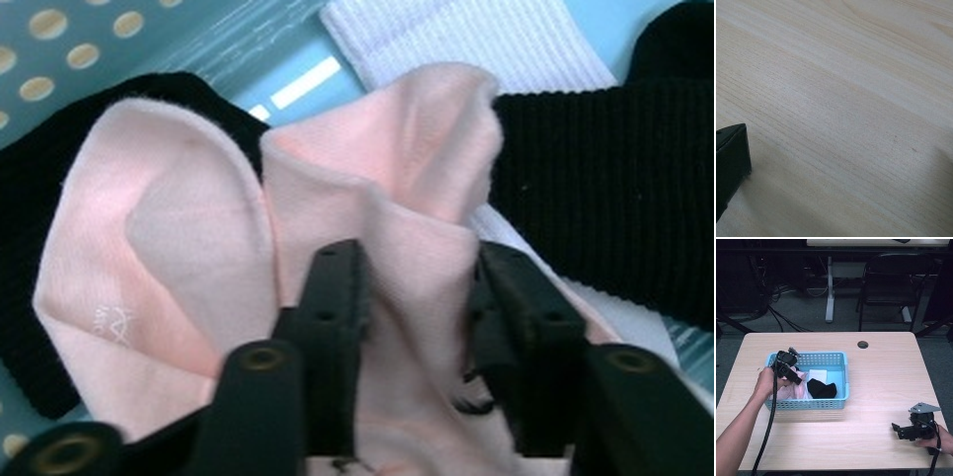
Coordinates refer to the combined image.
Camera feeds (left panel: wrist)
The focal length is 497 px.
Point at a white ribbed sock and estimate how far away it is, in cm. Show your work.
Pixel: (464, 28)
Edges: (333, 38), (585, 38)
Size in the image = 585 − 333 = 252 px
Real size ≈ 8.1 cm
Depth = focal length × real size ÷ size in the image = 497 × 8.1 ÷ 252 = 16.0 cm
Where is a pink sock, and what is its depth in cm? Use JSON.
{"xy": [176, 247], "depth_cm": 10.4}
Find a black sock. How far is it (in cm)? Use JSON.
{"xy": [632, 178], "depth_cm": 12.6}
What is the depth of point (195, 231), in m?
0.10
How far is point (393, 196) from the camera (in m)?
0.11
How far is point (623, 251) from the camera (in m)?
0.13
